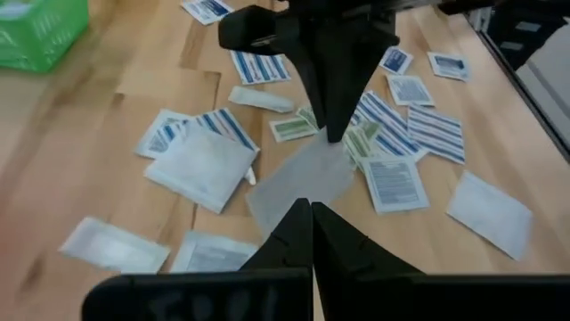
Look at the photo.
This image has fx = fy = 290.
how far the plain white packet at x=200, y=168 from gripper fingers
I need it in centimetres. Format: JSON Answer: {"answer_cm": 13}
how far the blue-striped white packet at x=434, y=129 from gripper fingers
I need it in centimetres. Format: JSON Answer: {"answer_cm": 23}
